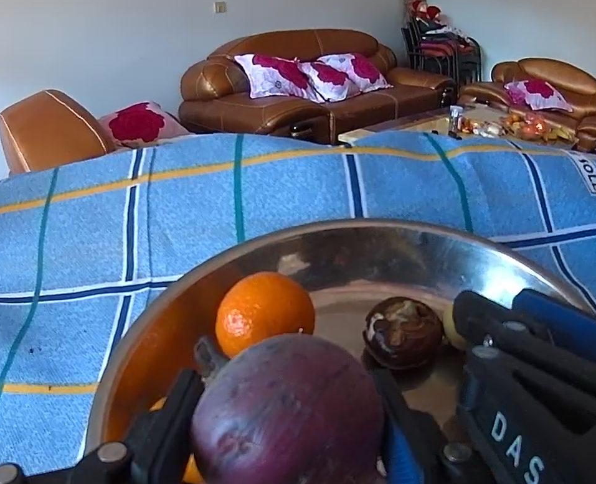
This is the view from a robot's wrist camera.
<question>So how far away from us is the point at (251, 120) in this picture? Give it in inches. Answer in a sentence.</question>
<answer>In camera coordinates, the point at (251, 120) has a depth of 76.6 in.</answer>
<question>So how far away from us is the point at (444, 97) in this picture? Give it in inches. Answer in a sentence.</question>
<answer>In camera coordinates, the point at (444, 97) has a depth of 118.1 in.</answer>
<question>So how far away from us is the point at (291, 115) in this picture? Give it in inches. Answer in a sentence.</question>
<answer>In camera coordinates, the point at (291, 115) has a depth of 77.0 in.</answer>
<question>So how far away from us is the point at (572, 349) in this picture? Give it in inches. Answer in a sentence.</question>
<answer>In camera coordinates, the point at (572, 349) has a depth of 4.4 in.</answer>
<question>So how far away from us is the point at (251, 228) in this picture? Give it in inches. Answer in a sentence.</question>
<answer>In camera coordinates, the point at (251, 228) has a depth of 9.8 in.</answer>
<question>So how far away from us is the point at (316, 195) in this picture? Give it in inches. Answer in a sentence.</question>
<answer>In camera coordinates, the point at (316, 195) has a depth of 9.9 in.</answer>
